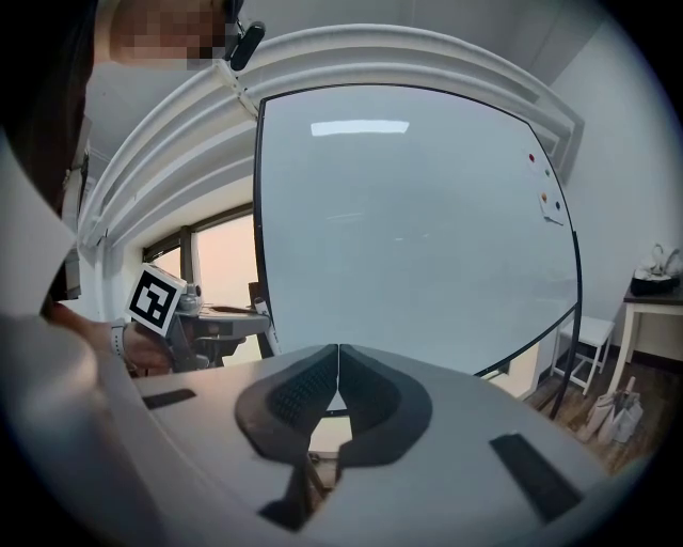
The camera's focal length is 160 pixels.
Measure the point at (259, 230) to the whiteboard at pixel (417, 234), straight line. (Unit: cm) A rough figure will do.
33

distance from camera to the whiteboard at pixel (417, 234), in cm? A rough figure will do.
32

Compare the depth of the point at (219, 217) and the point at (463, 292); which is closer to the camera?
point at (463, 292)

